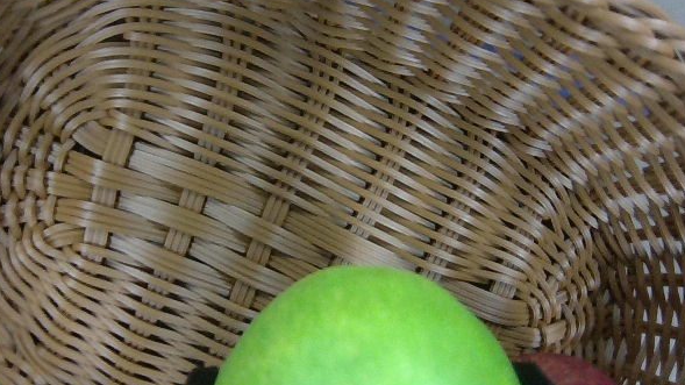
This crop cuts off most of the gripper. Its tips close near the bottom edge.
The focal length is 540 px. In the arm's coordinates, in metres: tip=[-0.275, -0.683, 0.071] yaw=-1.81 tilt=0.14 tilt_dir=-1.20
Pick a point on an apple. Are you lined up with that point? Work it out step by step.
Apple: pixel (366, 369)
Spot straight below the gripper: (360, 383)
Gap right in the image ≈ -0.006 m
Gap up in the image ≈ 0.020 m
Image right, in the arm's axes = (cos(yaw), sin(yaw)) = (cos(-1.81), sin(-1.81)) = (-0.237, -0.972)
Image up, in the arm's axes = (-sin(yaw), cos(yaw)) = (0.972, -0.237)
Move = gap right × image right + gap up × image up = -0.006 × (-0.237, -0.972) + 0.020 × (0.972, -0.237) = (0.021, 0.001) m
Goal = tip + move = (-0.275, -0.683) + (0.021, 0.001) = (-0.254, -0.682) m
Length of the move = √(0.021² + 0.001²) = 0.021 m
Lined up (within 0.02 m)? 0.021 ≥ 0.02, so no
